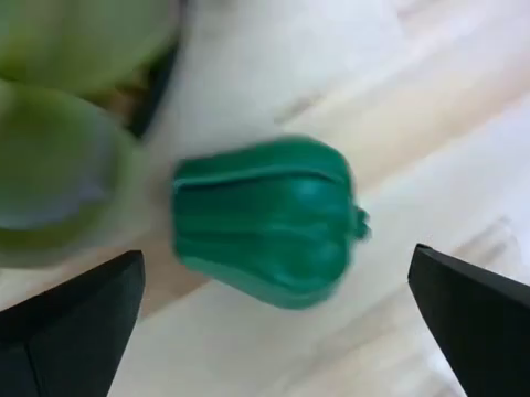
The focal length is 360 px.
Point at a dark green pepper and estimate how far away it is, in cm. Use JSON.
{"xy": [265, 221], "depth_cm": 9.4}
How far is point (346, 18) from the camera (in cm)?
12.9
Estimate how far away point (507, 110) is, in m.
0.150
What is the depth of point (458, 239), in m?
0.150
